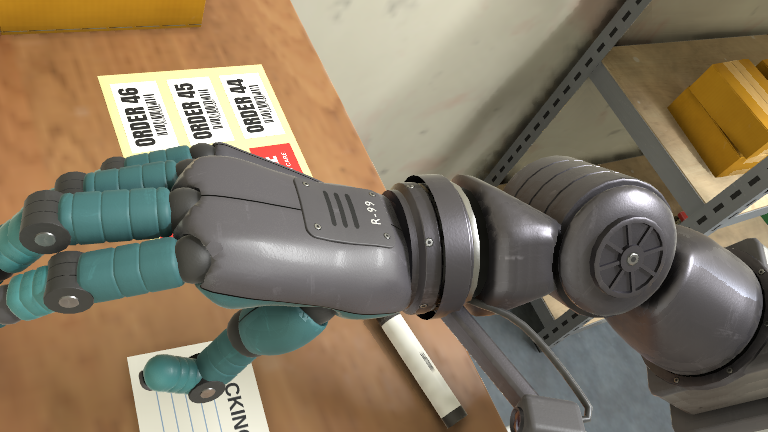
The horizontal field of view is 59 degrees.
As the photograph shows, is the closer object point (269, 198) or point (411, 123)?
point (269, 198)

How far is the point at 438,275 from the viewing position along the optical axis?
280 millimetres

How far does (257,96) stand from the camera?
23.04 inches

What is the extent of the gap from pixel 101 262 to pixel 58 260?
0.051 ft

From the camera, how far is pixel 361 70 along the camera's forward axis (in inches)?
41.38

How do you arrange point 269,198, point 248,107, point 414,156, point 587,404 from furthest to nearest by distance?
point 414,156
point 248,107
point 587,404
point 269,198

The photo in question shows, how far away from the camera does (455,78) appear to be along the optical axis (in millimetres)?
1187

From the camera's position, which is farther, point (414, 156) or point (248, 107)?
point (414, 156)

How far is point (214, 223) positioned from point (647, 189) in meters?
0.189

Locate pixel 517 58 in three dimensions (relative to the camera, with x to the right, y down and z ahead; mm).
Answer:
(242, -285, 1217)

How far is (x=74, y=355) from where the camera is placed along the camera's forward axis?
1.371 feet

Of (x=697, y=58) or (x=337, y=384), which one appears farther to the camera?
(x=697, y=58)

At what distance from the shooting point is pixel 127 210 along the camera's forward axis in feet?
0.766

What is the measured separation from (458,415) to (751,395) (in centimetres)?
18.7

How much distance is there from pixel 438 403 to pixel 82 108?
13.72 inches

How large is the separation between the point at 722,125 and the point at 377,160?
0.618 meters

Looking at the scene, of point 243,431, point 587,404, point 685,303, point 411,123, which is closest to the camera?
point 587,404

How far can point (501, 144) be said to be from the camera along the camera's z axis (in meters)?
1.503

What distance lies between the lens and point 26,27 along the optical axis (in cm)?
53.2

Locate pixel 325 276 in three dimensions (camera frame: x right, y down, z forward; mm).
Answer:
(-22, 23, 254)

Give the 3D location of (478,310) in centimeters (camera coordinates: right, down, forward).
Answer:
(4.3, 4.3, 30.5)

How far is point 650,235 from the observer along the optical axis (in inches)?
11.71

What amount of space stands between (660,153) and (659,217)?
0.953 m
